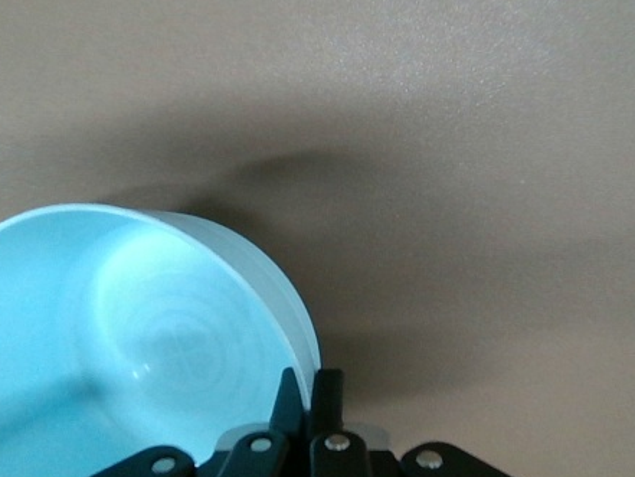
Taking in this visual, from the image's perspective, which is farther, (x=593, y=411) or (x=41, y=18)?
(x=593, y=411)

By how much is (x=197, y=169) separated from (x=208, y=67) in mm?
36

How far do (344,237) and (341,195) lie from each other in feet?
0.051

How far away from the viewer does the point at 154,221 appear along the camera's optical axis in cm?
14.4

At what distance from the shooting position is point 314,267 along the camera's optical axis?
20.8cm

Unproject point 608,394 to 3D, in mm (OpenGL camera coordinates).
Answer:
(113, -60, -214)

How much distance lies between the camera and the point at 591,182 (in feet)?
0.638

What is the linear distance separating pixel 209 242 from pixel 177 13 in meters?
0.089

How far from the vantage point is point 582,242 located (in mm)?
200

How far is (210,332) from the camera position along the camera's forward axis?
19.8cm

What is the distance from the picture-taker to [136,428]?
0.672ft

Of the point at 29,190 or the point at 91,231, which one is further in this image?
the point at 29,190

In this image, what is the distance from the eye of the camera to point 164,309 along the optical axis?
19.7 centimetres

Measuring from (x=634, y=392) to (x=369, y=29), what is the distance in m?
0.171

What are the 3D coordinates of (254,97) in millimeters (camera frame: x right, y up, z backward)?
(-22, 50, -194)

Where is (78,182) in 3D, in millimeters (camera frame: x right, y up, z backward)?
(-86, 21, -205)

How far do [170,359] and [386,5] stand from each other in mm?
144

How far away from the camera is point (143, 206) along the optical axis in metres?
0.206

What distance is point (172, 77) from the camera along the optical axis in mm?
194

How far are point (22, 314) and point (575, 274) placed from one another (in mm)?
188
